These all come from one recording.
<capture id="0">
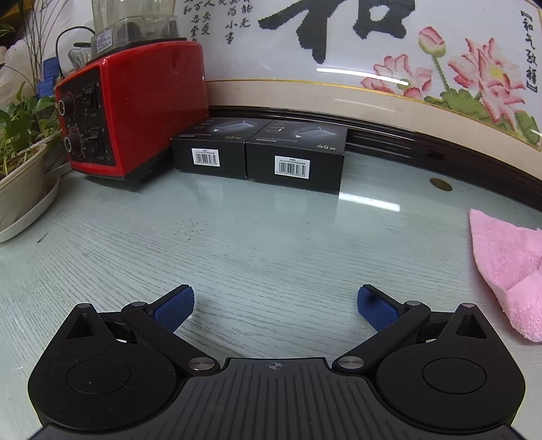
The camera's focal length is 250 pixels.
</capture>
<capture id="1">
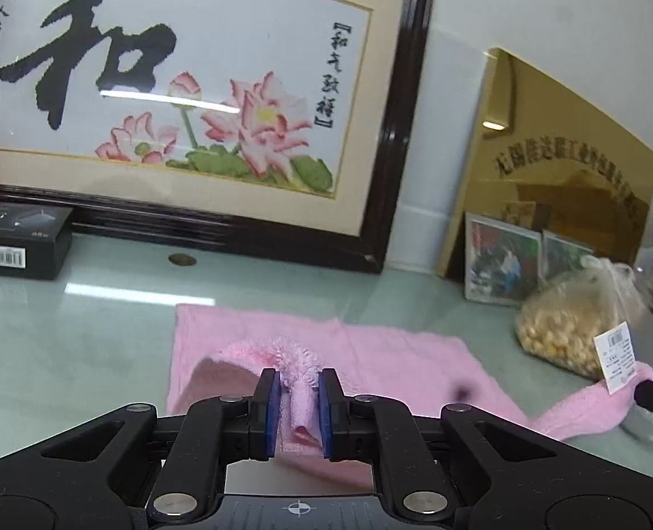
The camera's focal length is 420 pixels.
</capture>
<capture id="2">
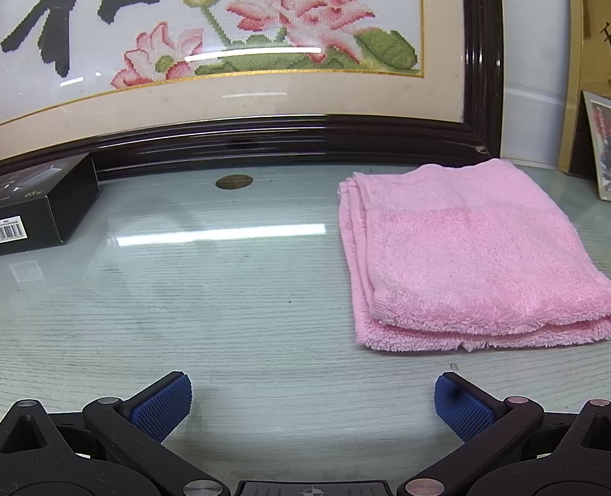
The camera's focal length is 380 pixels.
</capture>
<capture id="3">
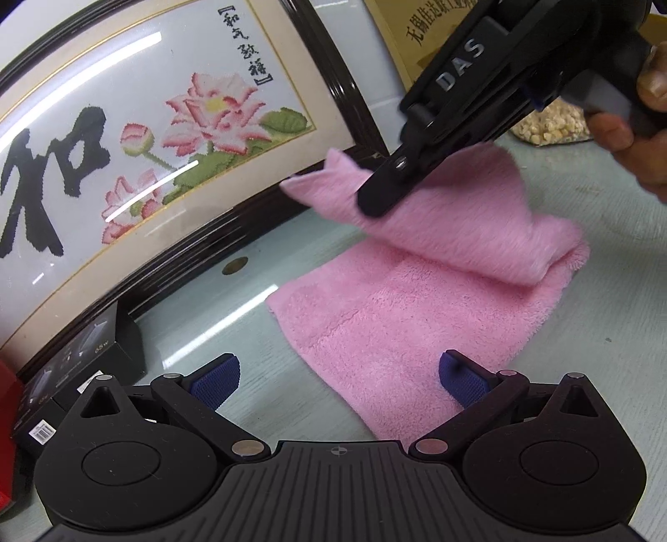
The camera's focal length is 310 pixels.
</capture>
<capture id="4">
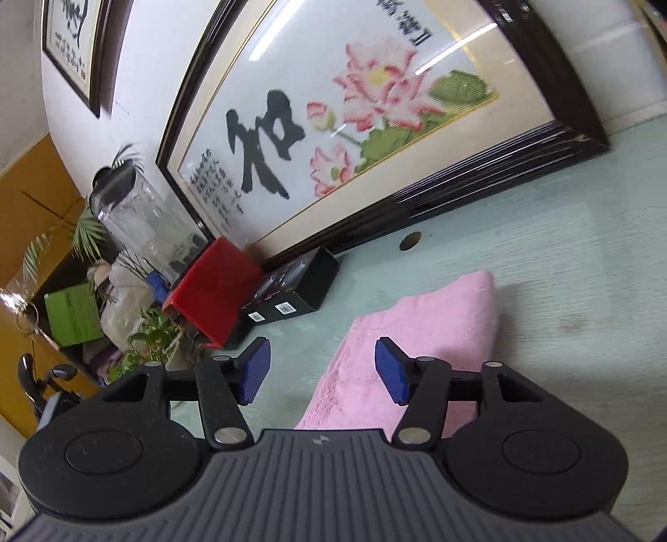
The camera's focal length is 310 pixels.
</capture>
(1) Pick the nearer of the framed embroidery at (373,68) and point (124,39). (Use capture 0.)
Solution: Point (124,39) sits closer.
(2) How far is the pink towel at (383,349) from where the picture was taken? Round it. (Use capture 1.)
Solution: 43 centimeters from the camera.
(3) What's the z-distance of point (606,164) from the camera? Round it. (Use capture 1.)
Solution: I'd say 73 centimeters.
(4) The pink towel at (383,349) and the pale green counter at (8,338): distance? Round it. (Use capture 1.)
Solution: It's about 36 centimeters.
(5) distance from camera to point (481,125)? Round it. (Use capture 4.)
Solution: Estimated at 28 centimeters.
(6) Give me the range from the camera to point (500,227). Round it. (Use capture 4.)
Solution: 27 centimeters from the camera.
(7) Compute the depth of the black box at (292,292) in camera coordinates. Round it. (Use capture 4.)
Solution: Depth: 44 centimeters.
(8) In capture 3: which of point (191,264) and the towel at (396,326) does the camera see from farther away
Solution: Farther: point (191,264)
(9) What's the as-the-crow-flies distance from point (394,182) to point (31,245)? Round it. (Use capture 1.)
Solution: approx 46 centimeters
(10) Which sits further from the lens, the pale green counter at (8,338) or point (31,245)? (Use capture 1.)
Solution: Point (31,245) is the more distant one.
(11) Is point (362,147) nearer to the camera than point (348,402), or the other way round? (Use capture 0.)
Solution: Point (348,402), by the look of it.
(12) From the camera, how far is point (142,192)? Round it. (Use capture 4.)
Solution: That's 58 centimeters.
